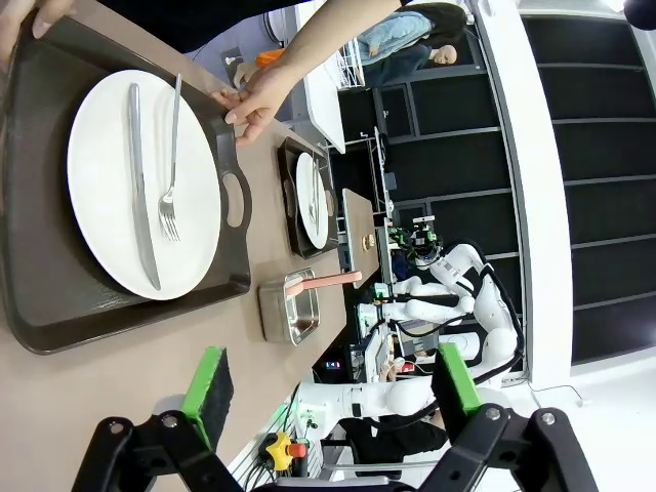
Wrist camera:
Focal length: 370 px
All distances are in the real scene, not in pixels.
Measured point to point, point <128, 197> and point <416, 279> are two hundred eighty-seven centimetres apart.
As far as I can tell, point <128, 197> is thirty-four centimetres from the camera.
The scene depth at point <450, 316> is two hundred eleven centimetres.
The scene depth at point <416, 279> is three hundred three centimetres.
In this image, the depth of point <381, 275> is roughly three hundred sixty-eight centimetres.
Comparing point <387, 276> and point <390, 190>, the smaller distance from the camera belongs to point <387, 276>.
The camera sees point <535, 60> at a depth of three hundred eighty-two centimetres.
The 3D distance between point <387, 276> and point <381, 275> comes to thirty-two centimetres.
